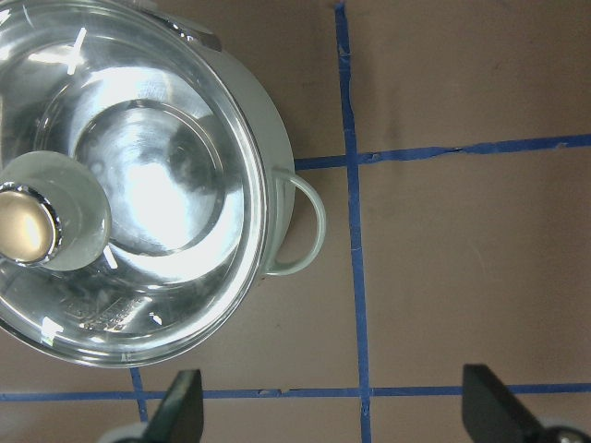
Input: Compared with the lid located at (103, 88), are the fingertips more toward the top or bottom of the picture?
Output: Bottom.
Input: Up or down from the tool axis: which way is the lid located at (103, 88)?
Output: Up.
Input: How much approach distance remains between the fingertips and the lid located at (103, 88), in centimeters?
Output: Roughly 17.5 centimeters.
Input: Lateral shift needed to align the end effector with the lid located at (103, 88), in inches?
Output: Left by 6.2 inches.
